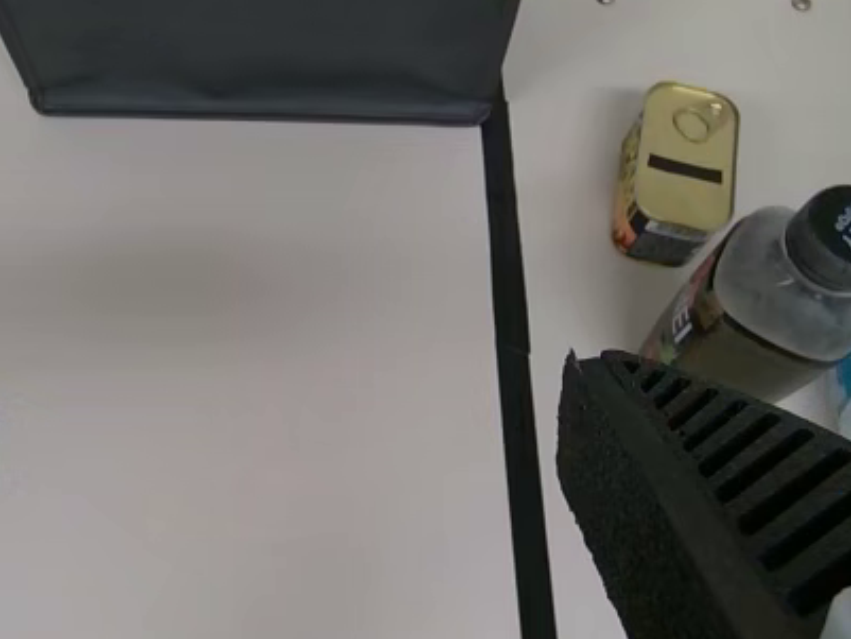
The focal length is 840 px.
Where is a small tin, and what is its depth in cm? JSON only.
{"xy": [680, 153], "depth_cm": 47.4}
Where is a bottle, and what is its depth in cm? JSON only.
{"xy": [773, 308], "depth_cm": 34.2}
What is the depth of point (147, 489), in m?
0.437
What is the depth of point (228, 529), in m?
0.429
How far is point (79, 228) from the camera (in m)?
0.500
